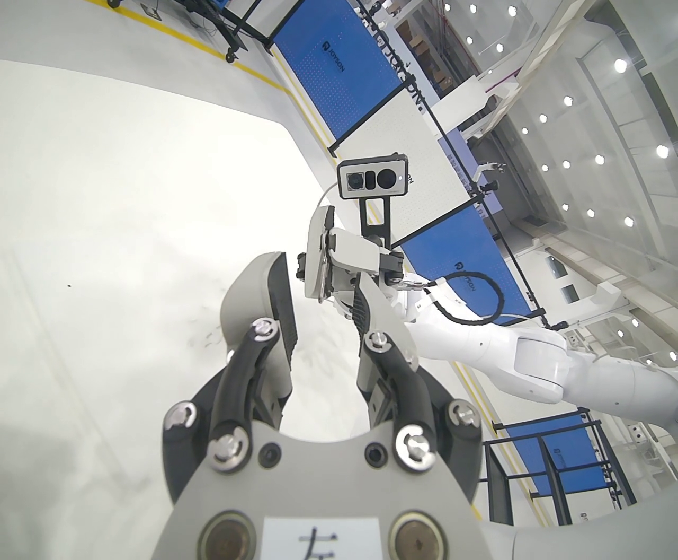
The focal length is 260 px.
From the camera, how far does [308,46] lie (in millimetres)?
2600

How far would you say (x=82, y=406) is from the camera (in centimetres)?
16.7

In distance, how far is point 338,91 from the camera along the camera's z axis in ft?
8.766

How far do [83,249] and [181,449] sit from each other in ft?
0.754

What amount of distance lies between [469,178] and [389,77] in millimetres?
1280

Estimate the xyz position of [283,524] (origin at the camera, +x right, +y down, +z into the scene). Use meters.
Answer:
(-0.009, 0.049, 0.048)

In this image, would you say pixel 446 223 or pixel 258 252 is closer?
pixel 258 252

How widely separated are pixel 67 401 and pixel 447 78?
6394mm

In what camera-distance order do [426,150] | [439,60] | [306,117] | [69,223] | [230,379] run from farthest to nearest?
1. [439,60]
2. [306,117]
3. [426,150]
4. [69,223]
5. [230,379]

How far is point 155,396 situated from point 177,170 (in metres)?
0.265

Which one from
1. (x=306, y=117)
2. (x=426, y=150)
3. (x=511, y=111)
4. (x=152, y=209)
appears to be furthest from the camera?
(x=511, y=111)

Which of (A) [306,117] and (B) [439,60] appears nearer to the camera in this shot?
(A) [306,117]

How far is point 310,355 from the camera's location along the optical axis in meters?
0.380

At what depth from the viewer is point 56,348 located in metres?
0.167

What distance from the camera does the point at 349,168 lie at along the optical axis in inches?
9.33

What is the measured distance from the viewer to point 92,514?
147mm

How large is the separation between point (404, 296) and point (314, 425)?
212mm

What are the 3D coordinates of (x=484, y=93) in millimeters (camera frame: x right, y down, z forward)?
(2682, -3209, 4130)

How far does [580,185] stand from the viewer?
4330 mm

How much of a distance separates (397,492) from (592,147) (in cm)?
615.9

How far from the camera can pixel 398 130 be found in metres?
2.558

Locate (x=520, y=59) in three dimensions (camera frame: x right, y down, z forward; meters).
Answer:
(3.103, -3.546, 3.713)

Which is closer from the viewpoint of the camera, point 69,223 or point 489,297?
point 69,223
